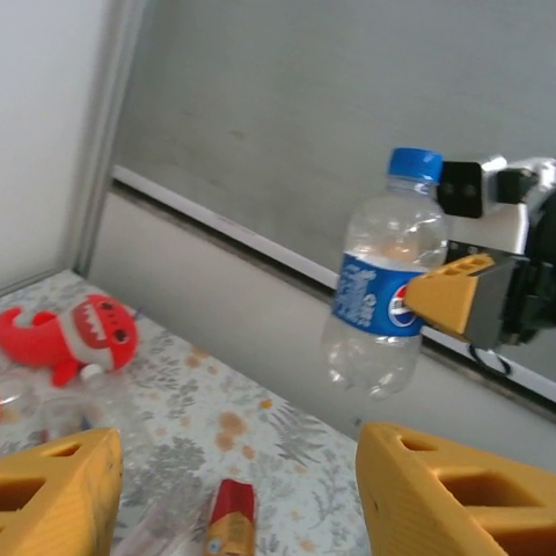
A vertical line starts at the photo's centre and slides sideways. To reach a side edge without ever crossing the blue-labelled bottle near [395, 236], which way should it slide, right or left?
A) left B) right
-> A) left
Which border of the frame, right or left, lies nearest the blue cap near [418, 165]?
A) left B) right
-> B) right
